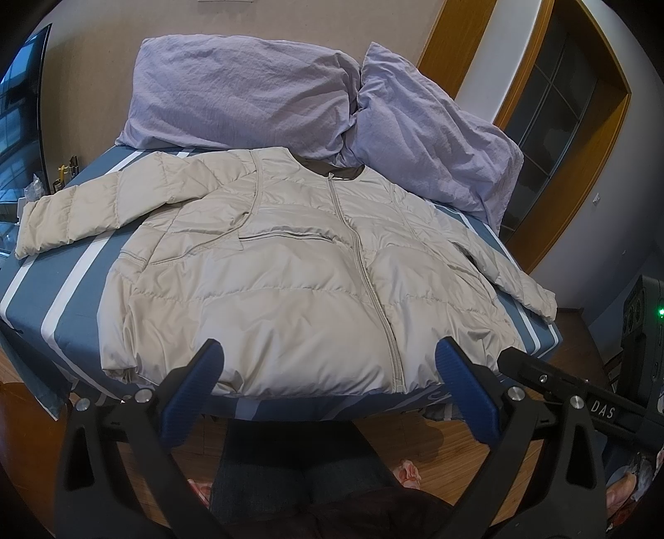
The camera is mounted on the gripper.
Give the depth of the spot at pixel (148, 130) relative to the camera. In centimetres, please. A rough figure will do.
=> Around 44 centimetres.
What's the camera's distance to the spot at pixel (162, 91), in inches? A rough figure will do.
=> Approximately 16 inches.
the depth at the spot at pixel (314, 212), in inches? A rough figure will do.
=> I'd estimate 15 inches.
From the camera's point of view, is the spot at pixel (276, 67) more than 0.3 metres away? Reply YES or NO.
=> YES.
